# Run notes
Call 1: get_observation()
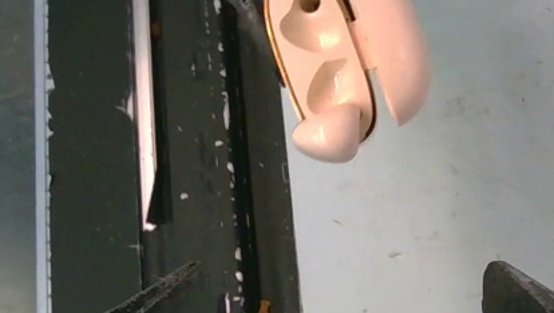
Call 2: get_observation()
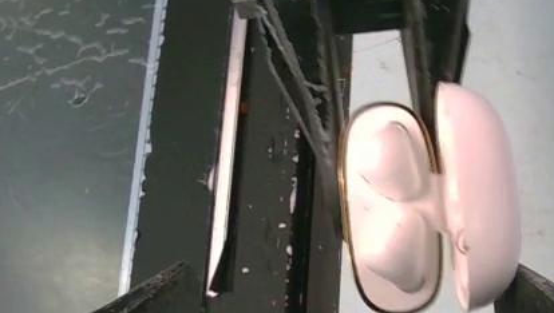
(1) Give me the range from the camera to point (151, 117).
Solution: 448 millimeters
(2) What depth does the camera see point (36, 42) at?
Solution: 517 millimeters
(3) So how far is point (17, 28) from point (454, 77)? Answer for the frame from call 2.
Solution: 474 millimeters
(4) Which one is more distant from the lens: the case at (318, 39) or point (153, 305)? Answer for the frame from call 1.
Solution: the case at (318, 39)
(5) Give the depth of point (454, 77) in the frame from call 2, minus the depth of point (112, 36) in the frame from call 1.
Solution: -251 millimeters
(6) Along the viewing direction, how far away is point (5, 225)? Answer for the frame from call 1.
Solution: 381 millimeters
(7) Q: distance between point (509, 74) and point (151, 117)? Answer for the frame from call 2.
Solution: 257 millimeters
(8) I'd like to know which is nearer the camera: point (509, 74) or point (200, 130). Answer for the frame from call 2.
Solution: point (509, 74)
